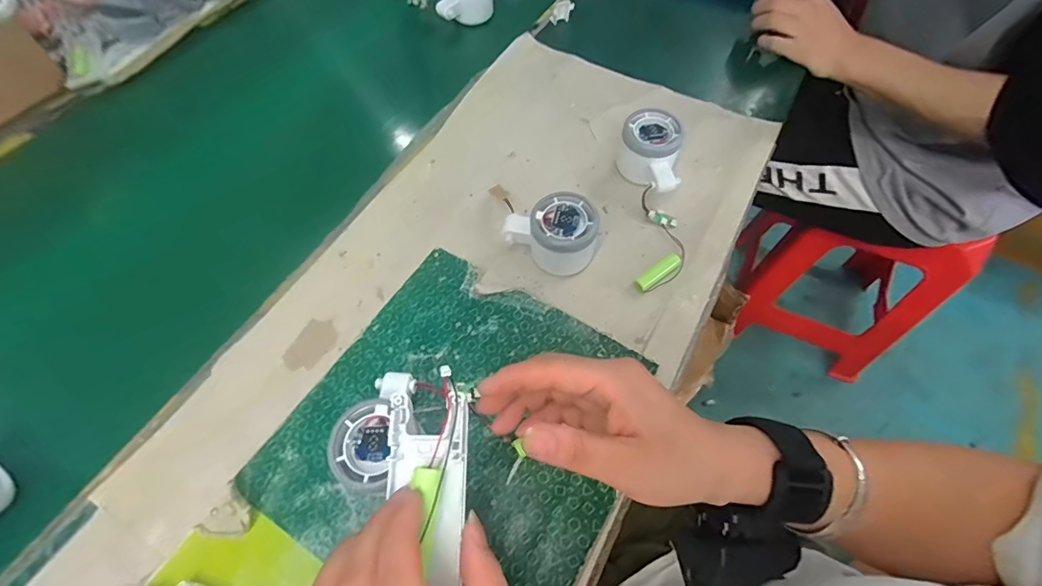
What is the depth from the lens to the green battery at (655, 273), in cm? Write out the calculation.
Edges: (639, 289), (681, 258)
True span parallel to the image plane ≈ 4.7 cm
Span in pixels = √((681 - 639)² + (289 - 258)²) = 52 px
Focal length ≈ 450 px
Distance = focal length × true span / span in pixels = 450 × 4.7 / 52 = 40.7 cm
